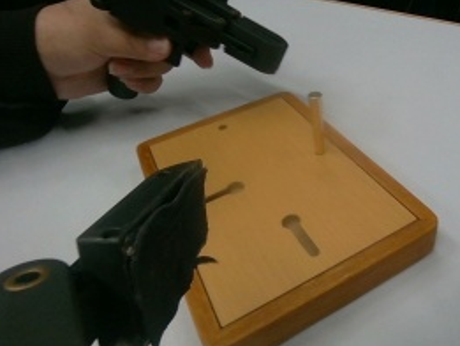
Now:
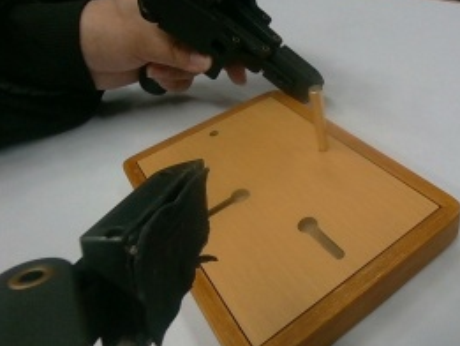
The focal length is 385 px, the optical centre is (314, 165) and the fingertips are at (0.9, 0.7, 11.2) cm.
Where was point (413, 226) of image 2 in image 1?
[387, 235]
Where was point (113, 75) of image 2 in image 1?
[75, 79]
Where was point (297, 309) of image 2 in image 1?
[266, 297]
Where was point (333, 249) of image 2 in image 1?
[310, 247]
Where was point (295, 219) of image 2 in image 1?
[280, 215]
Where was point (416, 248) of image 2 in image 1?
[387, 254]
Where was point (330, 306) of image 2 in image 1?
[296, 298]
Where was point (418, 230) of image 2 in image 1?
[392, 238]
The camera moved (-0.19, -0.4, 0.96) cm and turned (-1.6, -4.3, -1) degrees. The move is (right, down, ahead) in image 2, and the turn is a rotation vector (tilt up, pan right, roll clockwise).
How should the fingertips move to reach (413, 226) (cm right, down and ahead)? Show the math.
Match in image 1: (387, 235)
Lens distortion: small
Without the rotation = (387, 235) rotated by (1.6, 4.3, 1) degrees = (416, 227)
Parallax in x = 416 − 413 = 3 px, too small to triangulate
Depth ≈ 17.4 cm
Right of the camera = (x − centre x) × depth ÷ focal length = (413 − 314) × 17.4 ÷ 385 = 4.5 cm
Down from the camera = (y − centre y) × depth ÷ focal length = (226 − 165) × 17.4 ÷ 385 = 2.8 cm
Offset = (right, down, depth) − fingertips = (4.5, 2.8, 17.4) − (0.9, 0.7, 11.2) = (3.6, 2.1, 6.2) cm
Would closing now pinch that exact spot? no
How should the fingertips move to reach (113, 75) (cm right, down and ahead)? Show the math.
Match in image 1: (75, 79)
Lens distortion: small
Without the rotation = (75, 79) rotated by (1.6, 4.3, 1) degrees = (113, 68)
Parallax in y = 68 − 75 = -7 px, too small to triangulate
Depth ≈ 30.1 cm
Right of the camera ≈ -15.9 cm
Down from the camera ≈ -7.1 cm
Offset = (right, down, depth) − fingertips = (-15.9, -7.1, 30.1) − (0.9, 0.7, 11.2) = (-16.8, -7.8, 18.9) cm
Would closing now pinch that exact spot? no
